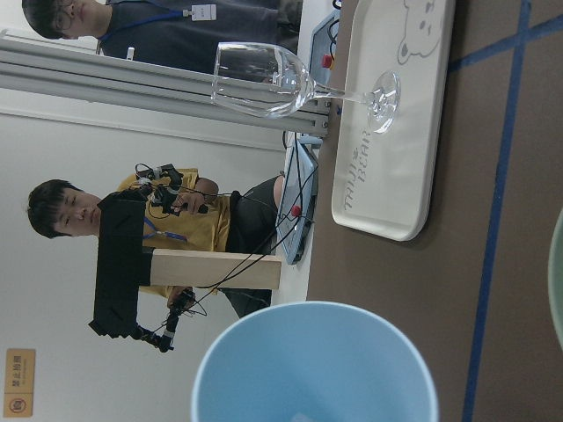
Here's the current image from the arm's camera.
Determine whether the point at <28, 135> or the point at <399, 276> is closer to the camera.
The point at <399, 276>.
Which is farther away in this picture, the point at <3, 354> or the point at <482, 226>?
The point at <3, 354> is farther.
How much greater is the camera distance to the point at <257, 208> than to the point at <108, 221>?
331 mm, approximately.
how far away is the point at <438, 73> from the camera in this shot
360 mm, roughly.
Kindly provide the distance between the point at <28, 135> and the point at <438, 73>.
Close to 2459 mm.
